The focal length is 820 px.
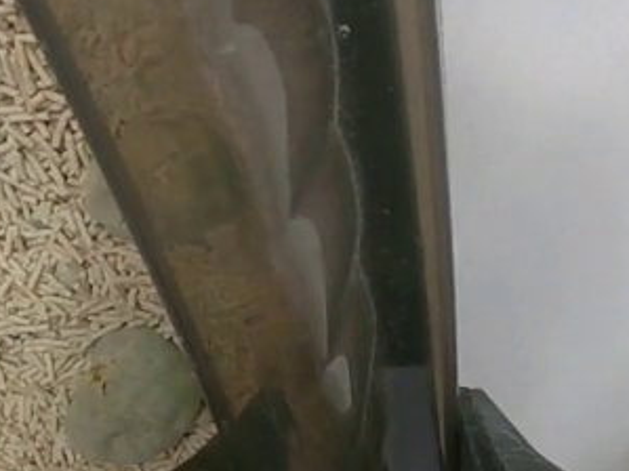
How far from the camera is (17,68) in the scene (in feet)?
0.490

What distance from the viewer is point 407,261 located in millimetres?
94

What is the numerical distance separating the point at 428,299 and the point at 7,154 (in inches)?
3.82

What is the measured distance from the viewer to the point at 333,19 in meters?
0.079

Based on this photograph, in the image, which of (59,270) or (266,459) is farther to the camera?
(59,270)

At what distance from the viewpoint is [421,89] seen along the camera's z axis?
8.5cm

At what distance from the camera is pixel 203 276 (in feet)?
0.289

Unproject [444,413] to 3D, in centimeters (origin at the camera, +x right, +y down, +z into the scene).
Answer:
(1.8, 2.4, 10.8)

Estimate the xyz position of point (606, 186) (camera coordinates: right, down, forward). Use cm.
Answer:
(5.9, -1.0, 16.1)

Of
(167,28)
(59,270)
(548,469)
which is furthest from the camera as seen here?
(59,270)

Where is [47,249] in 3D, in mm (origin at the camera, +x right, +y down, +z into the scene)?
(-53, 3, 169)

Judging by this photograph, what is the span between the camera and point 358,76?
0.272 feet

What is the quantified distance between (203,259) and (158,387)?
0.323 feet

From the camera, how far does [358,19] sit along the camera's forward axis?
80mm

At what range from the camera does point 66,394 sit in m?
0.184

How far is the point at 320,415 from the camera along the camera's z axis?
3.91 inches

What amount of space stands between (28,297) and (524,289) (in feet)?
0.345

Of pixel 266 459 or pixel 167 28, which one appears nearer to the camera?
pixel 167 28

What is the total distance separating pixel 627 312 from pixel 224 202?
0.408 ft

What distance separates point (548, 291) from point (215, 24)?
121mm

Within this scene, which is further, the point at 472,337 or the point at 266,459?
the point at 472,337

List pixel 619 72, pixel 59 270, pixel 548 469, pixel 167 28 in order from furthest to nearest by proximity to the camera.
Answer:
pixel 59 270, pixel 619 72, pixel 548 469, pixel 167 28

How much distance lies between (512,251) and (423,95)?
0.092m
